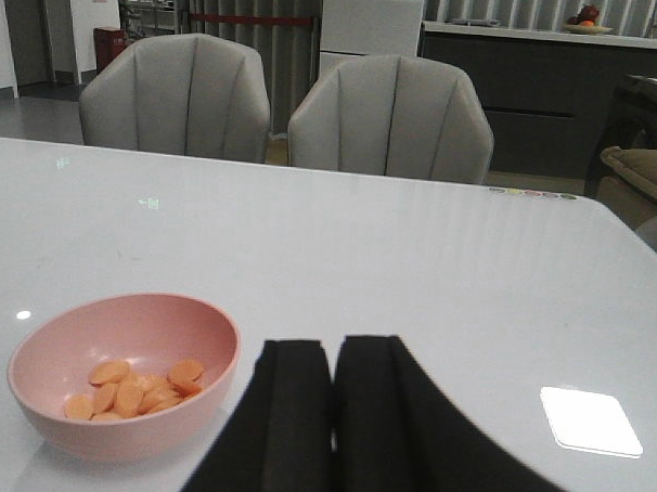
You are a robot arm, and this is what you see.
depth difference (point (433, 157) farther than point (491, 238)): 23 inches
nearest pick (point (65, 241), point (150, 432)): Point (150, 432)
camera proximity point (332, 275) vs point (300, 113): Point (332, 275)
point (406, 88) depth value: 51 inches
